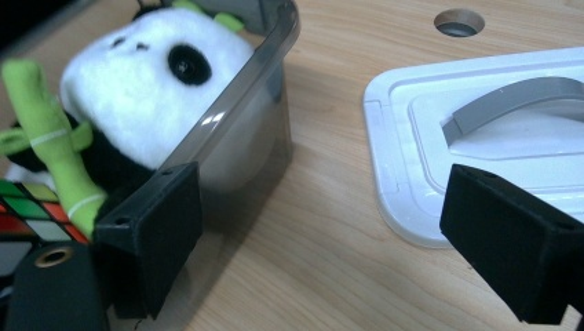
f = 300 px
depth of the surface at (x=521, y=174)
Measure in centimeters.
22
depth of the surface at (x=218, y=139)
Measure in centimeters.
13
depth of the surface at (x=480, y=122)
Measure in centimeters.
22
